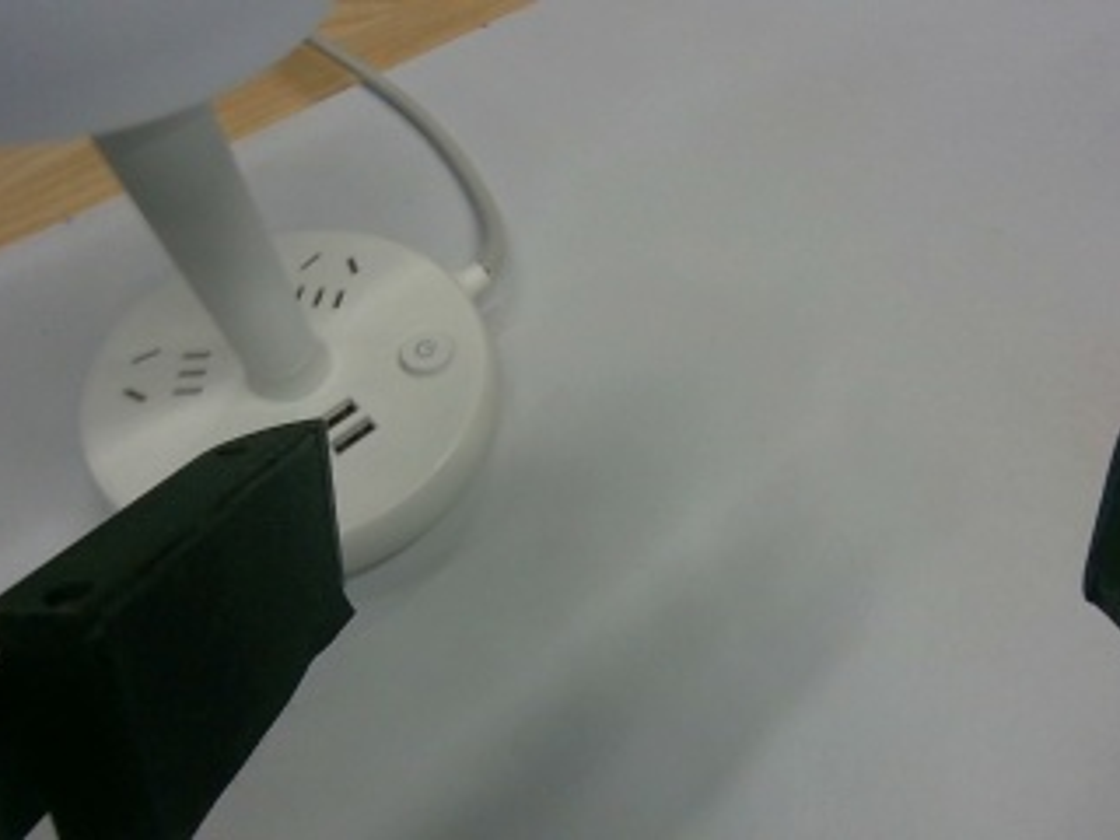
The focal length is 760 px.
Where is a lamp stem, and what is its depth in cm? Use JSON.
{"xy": [169, 155], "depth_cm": 14.9}
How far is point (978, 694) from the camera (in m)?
0.22
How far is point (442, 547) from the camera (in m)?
0.23
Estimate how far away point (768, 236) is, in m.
0.31
